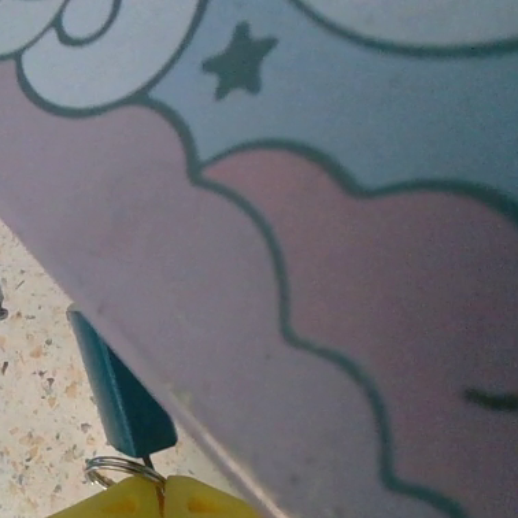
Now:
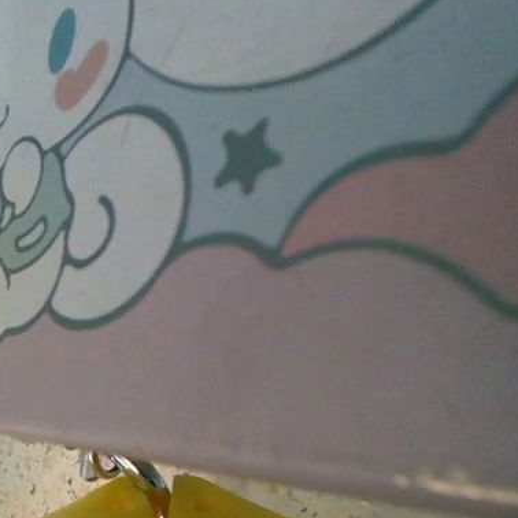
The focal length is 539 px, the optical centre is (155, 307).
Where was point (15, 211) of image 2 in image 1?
moved
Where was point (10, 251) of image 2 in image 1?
moved
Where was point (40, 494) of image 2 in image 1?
out of view
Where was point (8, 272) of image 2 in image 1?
moved
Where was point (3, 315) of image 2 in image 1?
moved
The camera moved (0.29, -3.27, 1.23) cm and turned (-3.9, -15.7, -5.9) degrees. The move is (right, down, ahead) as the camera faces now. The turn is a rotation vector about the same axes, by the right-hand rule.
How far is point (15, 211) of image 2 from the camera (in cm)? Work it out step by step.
Match in image 1: it moved, so can't triangulate
Depth by eye ≈ 6.3 cm
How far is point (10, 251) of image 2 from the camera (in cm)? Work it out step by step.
Match in image 1: it moved, so can't triangulate
Depth by eye ≈ 6.3 cm
